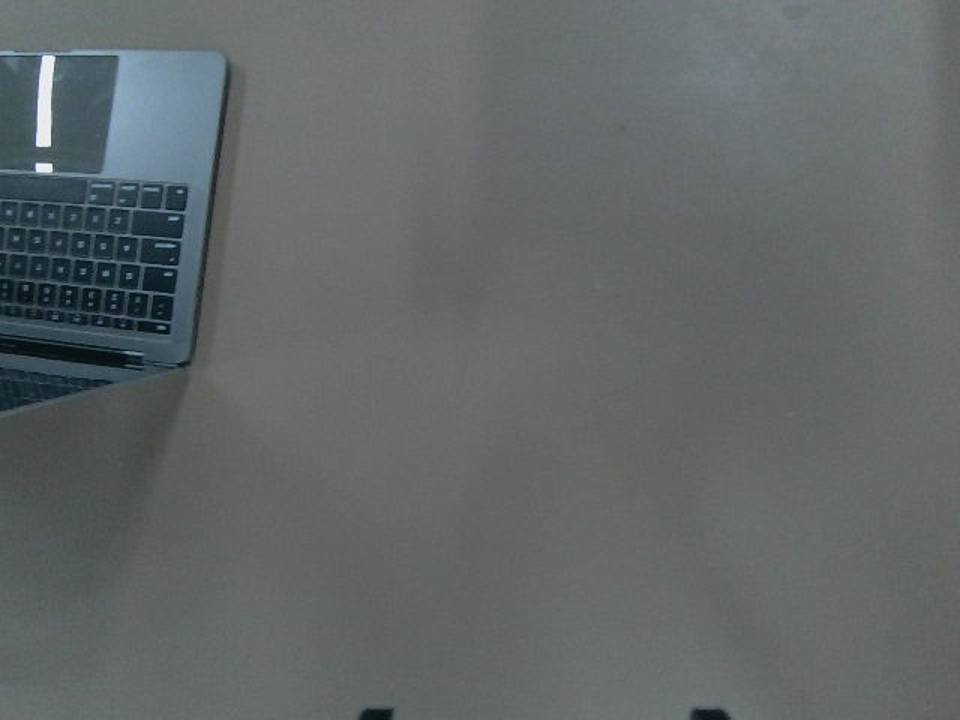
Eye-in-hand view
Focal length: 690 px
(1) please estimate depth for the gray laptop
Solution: 45.4 cm.
